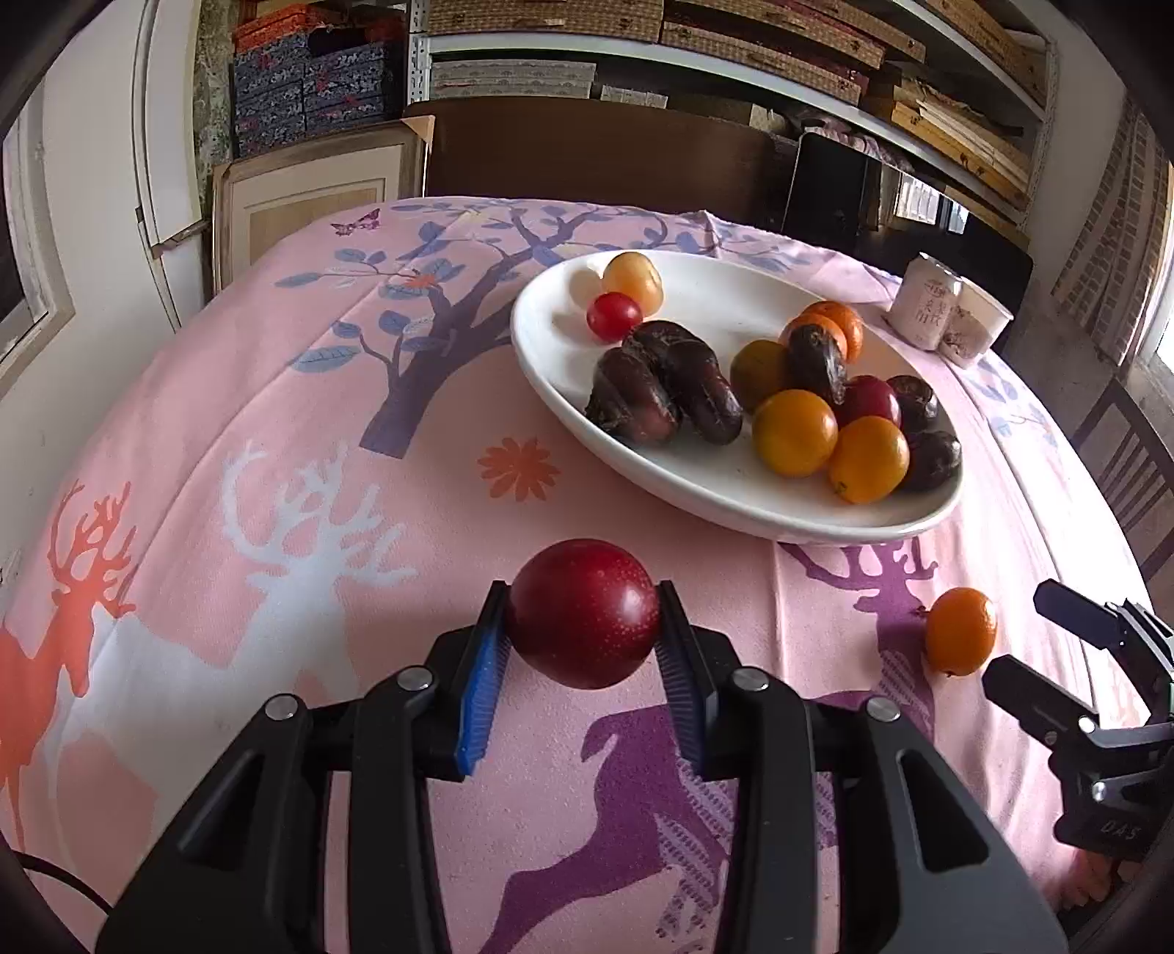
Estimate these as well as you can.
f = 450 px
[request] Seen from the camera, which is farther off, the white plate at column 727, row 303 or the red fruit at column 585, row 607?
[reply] That's the white plate.
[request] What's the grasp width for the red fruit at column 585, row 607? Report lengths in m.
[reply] Maybe 0.036 m.
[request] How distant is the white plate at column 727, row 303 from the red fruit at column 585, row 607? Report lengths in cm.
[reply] Close to 27.6 cm.
